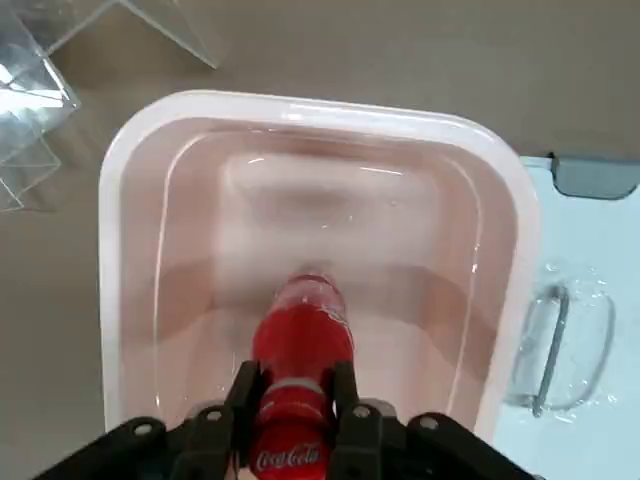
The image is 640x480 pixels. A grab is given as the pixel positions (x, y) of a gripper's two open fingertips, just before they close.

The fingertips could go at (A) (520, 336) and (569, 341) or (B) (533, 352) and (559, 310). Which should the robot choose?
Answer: A

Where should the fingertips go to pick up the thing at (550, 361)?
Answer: [[511, 344], [571, 366]]

